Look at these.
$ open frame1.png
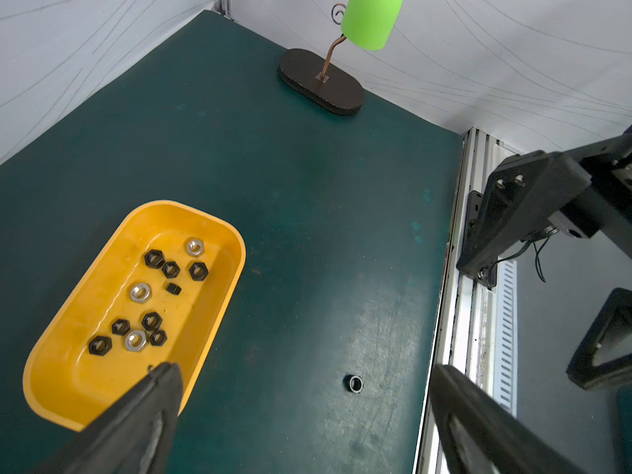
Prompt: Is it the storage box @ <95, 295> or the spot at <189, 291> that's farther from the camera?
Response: the spot at <189, 291>

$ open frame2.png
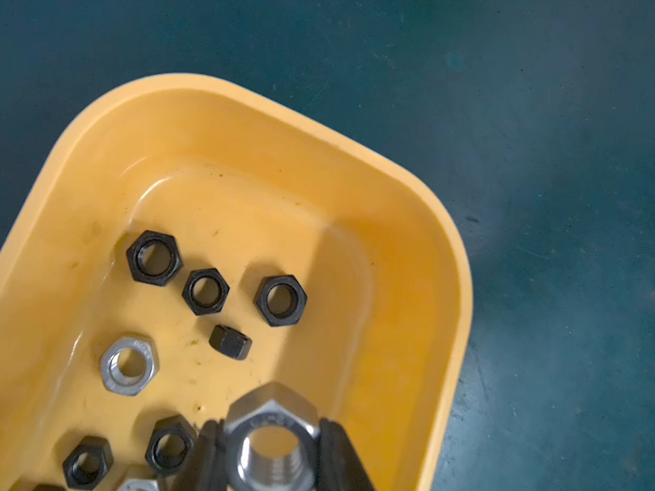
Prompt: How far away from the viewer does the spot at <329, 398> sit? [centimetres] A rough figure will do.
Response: 19 cm

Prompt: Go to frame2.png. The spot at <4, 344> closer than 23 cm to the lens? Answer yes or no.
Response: yes

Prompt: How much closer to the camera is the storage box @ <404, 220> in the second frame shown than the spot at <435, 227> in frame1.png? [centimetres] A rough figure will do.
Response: 38 cm

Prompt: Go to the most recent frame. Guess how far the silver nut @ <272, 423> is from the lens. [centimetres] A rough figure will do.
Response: 8 cm

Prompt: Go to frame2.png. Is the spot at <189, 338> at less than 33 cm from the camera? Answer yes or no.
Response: yes

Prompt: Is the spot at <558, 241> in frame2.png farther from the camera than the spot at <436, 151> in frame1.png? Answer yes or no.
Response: no

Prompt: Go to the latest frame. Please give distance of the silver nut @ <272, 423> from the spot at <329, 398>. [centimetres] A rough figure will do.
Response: 11 cm

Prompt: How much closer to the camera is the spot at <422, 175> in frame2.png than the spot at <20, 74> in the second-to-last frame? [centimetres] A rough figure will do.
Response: 13 cm

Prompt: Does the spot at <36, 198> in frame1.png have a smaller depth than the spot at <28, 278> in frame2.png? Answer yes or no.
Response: no

